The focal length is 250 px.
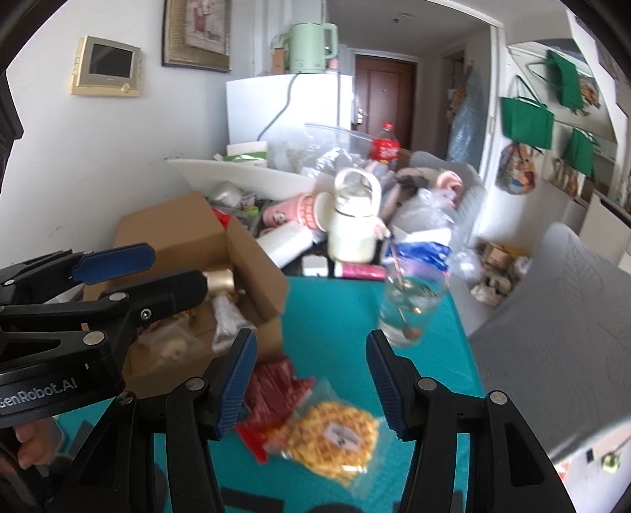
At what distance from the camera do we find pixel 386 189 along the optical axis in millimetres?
636

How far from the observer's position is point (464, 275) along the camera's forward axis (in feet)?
5.278

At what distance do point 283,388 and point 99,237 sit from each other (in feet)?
1.815

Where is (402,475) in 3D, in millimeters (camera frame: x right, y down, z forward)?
(97, 237, 187)

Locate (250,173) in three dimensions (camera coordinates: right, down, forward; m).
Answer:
(-0.144, -0.186, 0.529)

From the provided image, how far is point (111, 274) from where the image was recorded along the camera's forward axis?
119mm

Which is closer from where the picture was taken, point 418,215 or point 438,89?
point 418,215

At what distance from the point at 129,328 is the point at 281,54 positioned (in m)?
1.241

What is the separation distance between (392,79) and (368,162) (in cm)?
343.6

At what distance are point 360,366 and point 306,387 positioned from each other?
10.2 centimetres

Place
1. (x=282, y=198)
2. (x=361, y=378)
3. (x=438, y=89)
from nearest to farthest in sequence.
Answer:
(x=361, y=378) → (x=282, y=198) → (x=438, y=89)

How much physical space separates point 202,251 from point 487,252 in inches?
75.11

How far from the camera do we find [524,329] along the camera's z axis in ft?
1.212

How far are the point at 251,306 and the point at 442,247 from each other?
1.259 feet

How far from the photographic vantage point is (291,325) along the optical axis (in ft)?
1.244

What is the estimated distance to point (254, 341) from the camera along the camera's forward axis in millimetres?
111

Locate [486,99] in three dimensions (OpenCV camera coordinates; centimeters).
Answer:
(126.1, -117.7, 127.5)

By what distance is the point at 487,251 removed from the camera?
5.234 ft

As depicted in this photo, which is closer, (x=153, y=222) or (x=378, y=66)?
(x=153, y=222)

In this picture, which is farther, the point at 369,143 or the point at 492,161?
the point at 492,161

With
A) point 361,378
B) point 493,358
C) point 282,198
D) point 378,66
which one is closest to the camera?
point 361,378

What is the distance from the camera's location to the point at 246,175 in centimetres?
54.5

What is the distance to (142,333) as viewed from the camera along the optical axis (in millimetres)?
301
